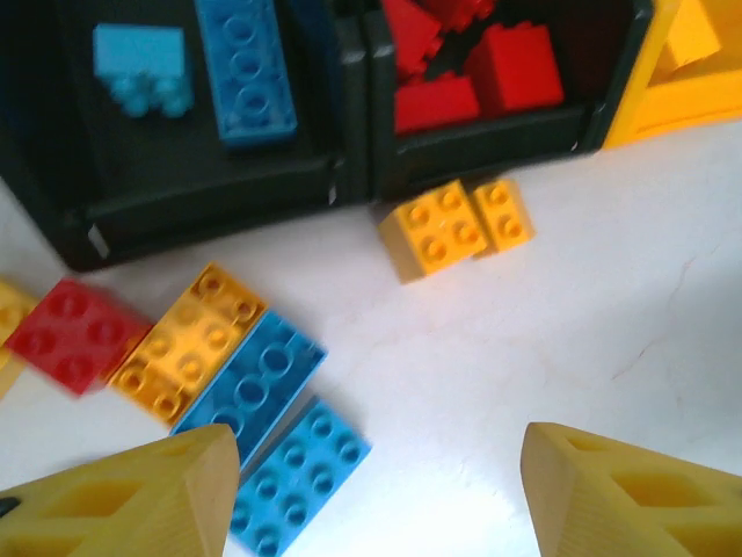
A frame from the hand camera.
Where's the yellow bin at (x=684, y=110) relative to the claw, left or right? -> Right
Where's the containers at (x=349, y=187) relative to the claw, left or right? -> Left
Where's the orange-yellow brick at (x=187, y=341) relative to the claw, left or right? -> Left
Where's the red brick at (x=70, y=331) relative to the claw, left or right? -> Left
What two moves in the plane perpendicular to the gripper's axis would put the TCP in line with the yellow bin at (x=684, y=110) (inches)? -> Right by 6.2 in, then up by 1.9 in
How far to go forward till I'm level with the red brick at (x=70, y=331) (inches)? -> 2.6 in
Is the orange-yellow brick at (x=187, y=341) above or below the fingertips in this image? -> Above
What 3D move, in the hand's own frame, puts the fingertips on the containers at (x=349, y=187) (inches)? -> Left by 0.5 in, then up by 1.0 in, then forward by 4.5 in
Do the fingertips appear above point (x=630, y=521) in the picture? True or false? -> True
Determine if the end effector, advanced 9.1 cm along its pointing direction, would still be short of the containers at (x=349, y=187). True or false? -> True
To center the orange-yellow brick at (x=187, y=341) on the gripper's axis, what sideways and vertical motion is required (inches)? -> Left by 3.1 in, then down by 1.3 in
